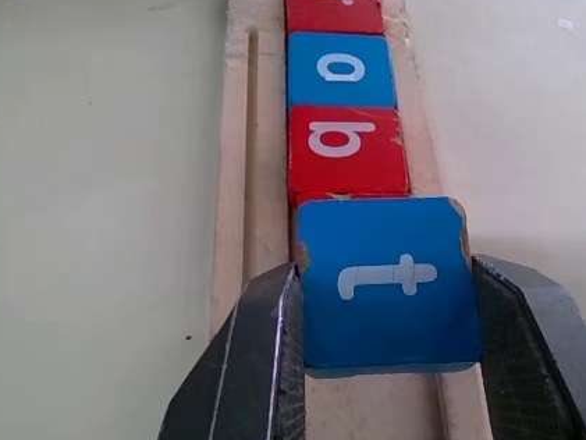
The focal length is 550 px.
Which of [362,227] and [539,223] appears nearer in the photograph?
[362,227]

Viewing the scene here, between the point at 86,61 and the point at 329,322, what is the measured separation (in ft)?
0.427

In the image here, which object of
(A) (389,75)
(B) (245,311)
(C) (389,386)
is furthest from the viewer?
(A) (389,75)

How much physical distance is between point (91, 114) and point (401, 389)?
0.117m

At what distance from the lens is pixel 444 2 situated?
0.196 meters

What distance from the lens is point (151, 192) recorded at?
149mm

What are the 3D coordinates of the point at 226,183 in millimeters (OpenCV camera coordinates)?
(-18, -10, 149)

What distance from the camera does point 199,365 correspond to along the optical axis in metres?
0.067

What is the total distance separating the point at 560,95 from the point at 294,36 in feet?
0.281

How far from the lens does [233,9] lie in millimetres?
189

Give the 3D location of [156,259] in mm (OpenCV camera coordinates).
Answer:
(-33, 10, 138)

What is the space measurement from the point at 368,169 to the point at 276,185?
0.081 ft

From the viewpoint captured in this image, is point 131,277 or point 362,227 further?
point 131,277

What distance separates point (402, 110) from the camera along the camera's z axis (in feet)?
0.540

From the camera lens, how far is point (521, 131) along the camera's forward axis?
16.1cm

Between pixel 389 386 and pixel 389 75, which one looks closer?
pixel 389 386

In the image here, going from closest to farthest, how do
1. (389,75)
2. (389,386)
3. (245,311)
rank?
(245,311), (389,386), (389,75)

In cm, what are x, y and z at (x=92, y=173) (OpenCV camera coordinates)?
(-5.4, -1.2, 15.3)

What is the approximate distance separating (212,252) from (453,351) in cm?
7.1

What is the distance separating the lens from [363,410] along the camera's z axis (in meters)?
0.114

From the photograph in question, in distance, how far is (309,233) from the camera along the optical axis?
9.8 centimetres

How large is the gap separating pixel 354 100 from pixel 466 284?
8.4cm

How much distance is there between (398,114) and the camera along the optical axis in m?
0.163
